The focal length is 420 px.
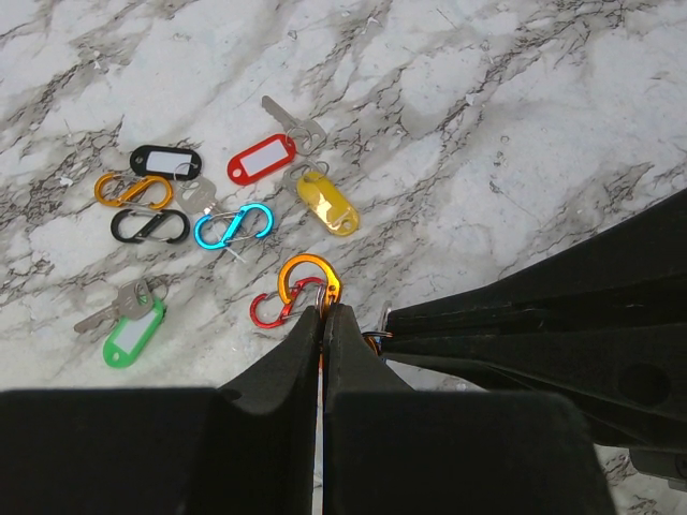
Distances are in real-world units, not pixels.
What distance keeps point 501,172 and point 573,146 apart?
0.178 feet

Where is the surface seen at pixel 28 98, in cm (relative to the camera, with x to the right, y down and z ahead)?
(-22.1, -11.4, 28.8)

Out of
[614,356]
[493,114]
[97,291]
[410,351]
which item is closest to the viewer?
[614,356]

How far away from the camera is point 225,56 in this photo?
294 mm

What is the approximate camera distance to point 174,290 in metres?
0.267

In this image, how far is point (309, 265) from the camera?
27.0 centimetres

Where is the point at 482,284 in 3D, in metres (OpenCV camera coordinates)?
(0.086, 0.014, 0.269)

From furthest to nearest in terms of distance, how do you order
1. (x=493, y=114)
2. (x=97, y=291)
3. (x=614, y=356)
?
(x=493, y=114) > (x=97, y=291) > (x=614, y=356)

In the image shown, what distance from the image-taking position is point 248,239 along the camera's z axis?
0.893 feet

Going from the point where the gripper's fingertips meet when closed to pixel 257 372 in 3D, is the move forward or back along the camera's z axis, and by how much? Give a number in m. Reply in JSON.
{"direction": "back", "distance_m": 0.063}

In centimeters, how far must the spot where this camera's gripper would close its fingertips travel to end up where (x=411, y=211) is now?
14.6

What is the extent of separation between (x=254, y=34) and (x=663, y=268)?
0.298 m

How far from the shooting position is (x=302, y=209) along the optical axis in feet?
0.905

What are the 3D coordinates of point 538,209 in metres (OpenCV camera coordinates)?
(0.126, -0.035, 0.277)

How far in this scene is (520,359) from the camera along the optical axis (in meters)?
0.103

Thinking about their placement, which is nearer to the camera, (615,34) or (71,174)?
(71,174)

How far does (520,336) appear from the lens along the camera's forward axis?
0.105 meters

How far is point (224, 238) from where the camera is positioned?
0.877 feet

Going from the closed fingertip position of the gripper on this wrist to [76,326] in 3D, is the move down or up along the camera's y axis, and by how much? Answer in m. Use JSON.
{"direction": "down", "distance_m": 0.021}

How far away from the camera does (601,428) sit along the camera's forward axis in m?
0.126

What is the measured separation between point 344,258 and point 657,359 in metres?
0.202

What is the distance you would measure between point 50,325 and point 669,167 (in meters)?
0.419

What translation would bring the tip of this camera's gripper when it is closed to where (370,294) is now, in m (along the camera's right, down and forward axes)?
(0.022, 0.001, 0.118)

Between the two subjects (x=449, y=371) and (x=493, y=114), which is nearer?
(x=449, y=371)

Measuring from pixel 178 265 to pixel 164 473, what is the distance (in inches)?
10.19

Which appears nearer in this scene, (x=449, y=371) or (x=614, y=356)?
(x=614, y=356)

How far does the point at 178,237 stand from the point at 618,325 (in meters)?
0.242
